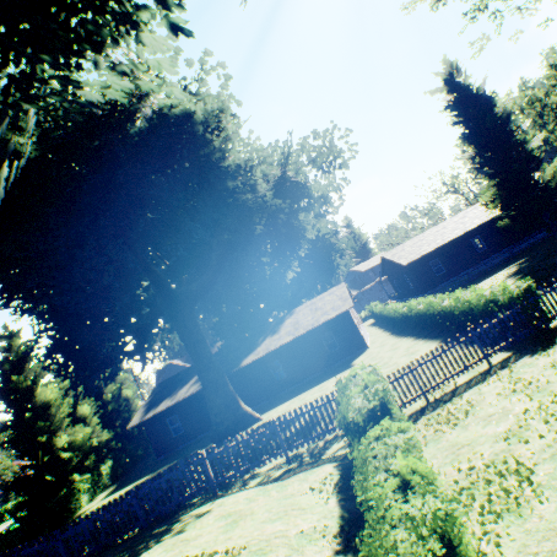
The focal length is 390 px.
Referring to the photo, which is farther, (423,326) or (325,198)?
(325,198)

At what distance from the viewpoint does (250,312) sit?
59036 millimetres

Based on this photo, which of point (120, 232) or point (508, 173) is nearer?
point (120, 232)

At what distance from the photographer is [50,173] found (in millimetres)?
19537

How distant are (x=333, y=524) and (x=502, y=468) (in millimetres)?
3579

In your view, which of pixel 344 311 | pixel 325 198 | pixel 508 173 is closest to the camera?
pixel 325 198

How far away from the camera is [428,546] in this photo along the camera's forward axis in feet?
13.5

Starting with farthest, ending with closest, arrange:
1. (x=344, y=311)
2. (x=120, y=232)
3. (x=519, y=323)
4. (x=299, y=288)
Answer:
(x=299, y=288) > (x=344, y=311) > (x=120, y=232) > (x=519, y=323)

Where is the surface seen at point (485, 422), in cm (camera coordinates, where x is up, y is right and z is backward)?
(-354, 518, -985)

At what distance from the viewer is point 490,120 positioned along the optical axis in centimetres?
3419

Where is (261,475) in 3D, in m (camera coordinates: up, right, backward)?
(-6.54, -0.49, -14.09)

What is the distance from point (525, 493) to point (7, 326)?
41.3m

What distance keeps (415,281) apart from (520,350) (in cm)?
2663

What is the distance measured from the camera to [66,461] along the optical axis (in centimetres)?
3429

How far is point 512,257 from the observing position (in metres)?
38.3

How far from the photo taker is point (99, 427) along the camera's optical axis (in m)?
42.3

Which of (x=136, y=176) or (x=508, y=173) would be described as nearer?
(x=136, y=176)

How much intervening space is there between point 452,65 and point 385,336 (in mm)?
27747

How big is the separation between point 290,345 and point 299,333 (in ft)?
6.04

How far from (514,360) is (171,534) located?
11.1 m

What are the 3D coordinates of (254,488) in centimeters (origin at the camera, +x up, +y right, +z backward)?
(-605, -64, -1226)

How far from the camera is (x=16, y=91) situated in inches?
226

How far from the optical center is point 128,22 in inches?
223
